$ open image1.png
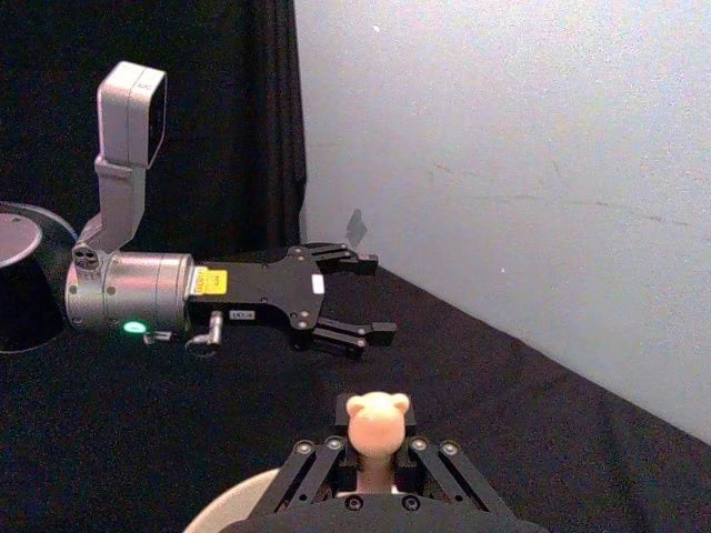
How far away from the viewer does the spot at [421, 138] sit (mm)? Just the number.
618
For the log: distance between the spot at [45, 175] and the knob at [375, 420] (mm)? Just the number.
846
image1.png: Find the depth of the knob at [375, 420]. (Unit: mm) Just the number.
137
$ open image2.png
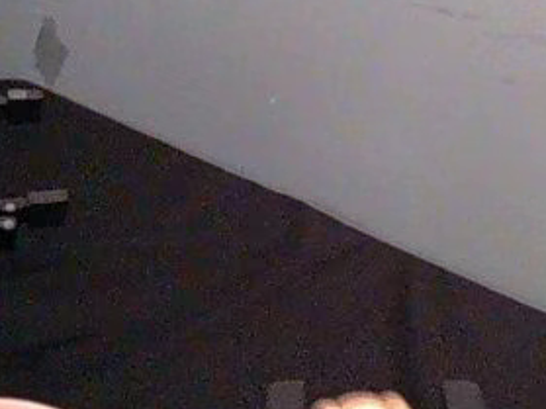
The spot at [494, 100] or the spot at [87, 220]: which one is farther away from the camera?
spot at [87, 220]
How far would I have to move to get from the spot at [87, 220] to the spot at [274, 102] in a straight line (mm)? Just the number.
170
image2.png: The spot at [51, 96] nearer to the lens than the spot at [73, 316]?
nope
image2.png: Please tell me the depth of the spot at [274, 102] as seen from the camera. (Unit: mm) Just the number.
616
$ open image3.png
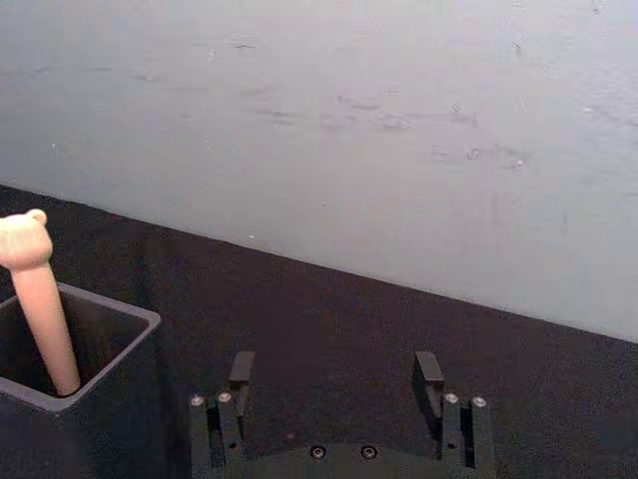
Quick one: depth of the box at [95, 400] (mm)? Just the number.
126
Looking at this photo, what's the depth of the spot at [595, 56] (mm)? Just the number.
305
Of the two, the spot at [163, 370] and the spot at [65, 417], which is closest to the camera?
spot at [65, 417]
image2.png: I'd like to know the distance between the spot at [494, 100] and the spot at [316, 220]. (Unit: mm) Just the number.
177
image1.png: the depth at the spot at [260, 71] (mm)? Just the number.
874
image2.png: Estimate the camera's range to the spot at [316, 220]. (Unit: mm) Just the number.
592
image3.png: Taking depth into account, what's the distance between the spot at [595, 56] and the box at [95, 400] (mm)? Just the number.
393
